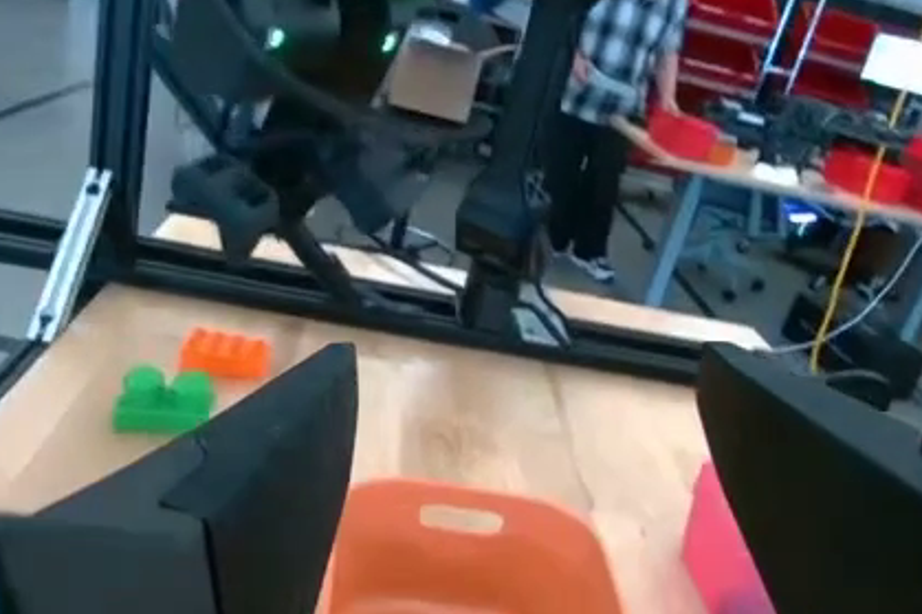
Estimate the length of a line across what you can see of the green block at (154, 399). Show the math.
Actual size ≈ 6.2 cm
Endpoints: (117, 399), (214, 399)
Apparent size = 214 - 117 = 97 px
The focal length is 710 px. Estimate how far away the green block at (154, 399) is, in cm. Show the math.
Distance = focal length * actual size / apparent size = 710 * 6.2 / 97 = 45.4 cm
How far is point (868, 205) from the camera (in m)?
2.464
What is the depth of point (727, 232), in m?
3.479
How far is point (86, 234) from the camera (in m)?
0.580
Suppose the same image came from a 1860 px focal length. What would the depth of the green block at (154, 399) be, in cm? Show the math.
Distance = focal length * actual size / apparent size = 1860 * 6.2 / 97 = 118.9 cm
